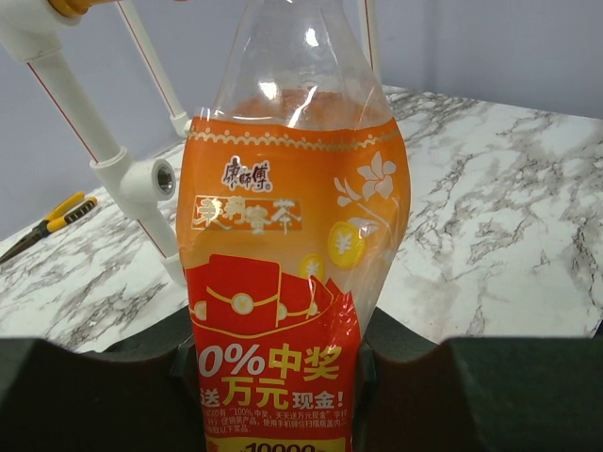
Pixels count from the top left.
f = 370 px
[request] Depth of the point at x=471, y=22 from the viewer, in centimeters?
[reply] It's roughly 59.5 cm from the lens.
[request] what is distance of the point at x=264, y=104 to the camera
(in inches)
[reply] Looks like 3.2 in.
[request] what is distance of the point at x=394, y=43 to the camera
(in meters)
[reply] I'd say 0.715 m.
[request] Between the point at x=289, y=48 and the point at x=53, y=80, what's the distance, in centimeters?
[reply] Around 25.9 cm.
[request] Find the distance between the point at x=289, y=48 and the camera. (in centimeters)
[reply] Maybe 8.9 cm.
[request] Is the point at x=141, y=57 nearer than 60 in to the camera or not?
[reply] Yes.
